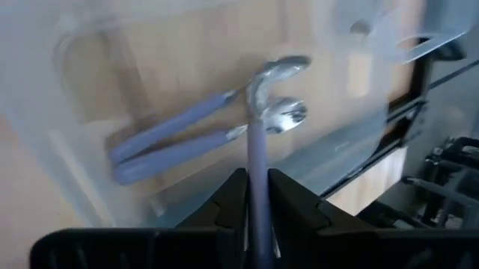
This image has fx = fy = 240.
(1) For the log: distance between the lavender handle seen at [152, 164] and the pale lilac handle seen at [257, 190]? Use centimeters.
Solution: 9.9 centimeters
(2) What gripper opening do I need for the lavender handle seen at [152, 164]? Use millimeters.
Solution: 15 millimeters
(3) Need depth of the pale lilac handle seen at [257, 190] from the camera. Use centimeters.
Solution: 9.2 centimeters
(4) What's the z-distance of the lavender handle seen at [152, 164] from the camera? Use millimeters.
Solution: 166 millimeters
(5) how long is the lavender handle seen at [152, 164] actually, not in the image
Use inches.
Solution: 3.4 inches
